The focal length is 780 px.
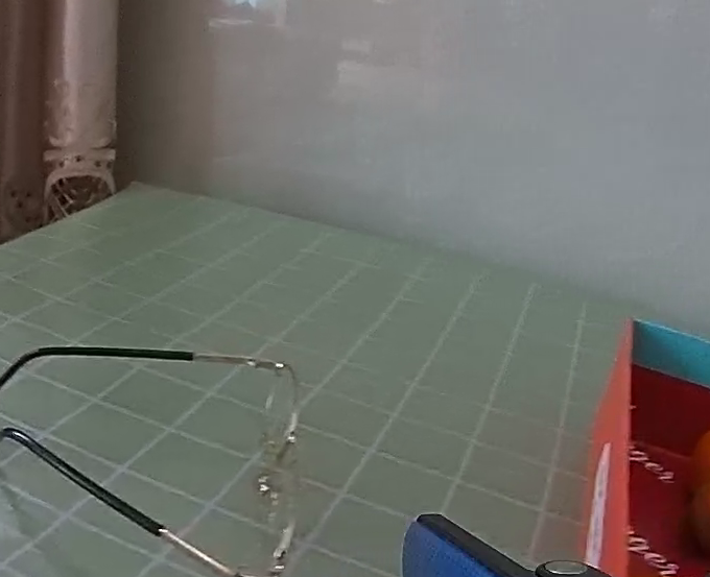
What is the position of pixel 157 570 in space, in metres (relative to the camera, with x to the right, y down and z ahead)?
(-0.058, 0.086, 0.222)

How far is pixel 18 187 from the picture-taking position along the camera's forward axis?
60.0cm

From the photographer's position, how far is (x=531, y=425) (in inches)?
13.80

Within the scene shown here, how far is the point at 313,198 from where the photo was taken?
2.036ft

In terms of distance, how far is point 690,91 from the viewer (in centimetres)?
50.2

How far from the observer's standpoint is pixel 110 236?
484 millimetres

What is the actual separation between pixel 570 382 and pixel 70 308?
26.2 centimetres

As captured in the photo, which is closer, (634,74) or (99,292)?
(99,292)

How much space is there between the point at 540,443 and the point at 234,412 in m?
0.136

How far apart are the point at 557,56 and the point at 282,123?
0.730ft

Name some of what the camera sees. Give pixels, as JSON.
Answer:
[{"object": "glasses", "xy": [277, 489]}]

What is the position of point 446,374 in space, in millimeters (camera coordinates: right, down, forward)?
(46, 41, 383)

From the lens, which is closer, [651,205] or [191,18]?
[651,205]

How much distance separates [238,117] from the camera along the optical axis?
0.622m

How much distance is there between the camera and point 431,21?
0.550 meters

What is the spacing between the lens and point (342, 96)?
59.0cm

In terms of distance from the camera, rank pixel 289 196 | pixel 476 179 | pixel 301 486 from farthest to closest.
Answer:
pixel 289 196, pixel 476 179, pixel 301 486

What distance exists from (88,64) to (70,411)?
0.376m
